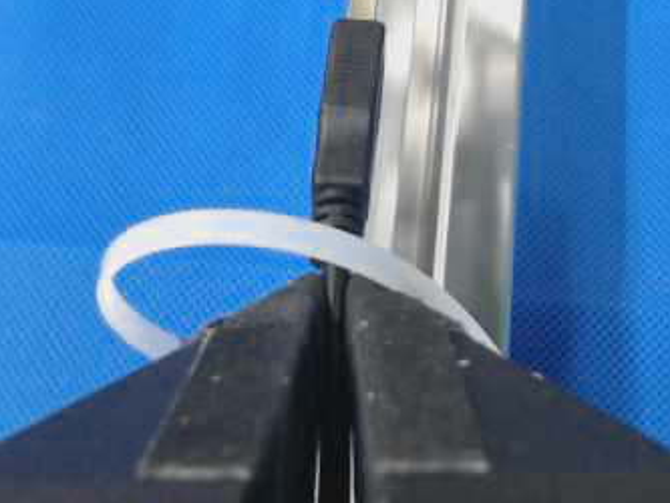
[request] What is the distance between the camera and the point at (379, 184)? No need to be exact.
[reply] 213 mm
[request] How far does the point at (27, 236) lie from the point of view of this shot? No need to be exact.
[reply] 239 mm
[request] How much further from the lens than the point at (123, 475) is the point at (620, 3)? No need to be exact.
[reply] 179 mm
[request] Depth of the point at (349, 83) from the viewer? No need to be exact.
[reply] 164 mm
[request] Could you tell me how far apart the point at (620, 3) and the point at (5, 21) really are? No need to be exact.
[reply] 122 mm
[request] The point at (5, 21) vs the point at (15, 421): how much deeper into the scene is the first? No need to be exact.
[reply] 36 mm
